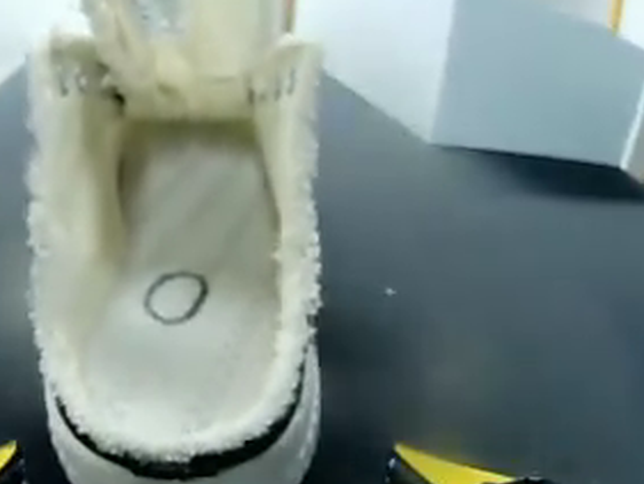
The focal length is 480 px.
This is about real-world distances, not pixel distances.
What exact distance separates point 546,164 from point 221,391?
1.261ft

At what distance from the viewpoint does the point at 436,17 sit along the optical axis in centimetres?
34.4

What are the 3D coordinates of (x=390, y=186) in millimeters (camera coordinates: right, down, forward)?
(44, -35, 305)

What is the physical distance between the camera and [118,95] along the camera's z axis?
0.20 m

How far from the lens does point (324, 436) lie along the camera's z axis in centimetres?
14.2

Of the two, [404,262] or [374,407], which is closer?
[374,407]

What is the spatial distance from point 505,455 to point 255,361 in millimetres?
92

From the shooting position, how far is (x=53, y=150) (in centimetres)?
12.0

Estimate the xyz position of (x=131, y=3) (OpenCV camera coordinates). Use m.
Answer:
(-0.078, -0.108, 0.186)

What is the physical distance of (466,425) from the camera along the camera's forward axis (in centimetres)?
15.5

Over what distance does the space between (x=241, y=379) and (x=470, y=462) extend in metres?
0.08

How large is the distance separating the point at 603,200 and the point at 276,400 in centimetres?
38.4

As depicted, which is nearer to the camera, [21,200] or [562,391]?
[562,391]

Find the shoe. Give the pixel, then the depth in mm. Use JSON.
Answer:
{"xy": [175, 271], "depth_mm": 184}

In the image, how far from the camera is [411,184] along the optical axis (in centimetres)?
31.3

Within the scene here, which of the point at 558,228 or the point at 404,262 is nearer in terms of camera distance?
the point at 404,262

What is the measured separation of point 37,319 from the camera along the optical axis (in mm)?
98

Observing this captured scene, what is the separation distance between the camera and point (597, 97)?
0.42 m
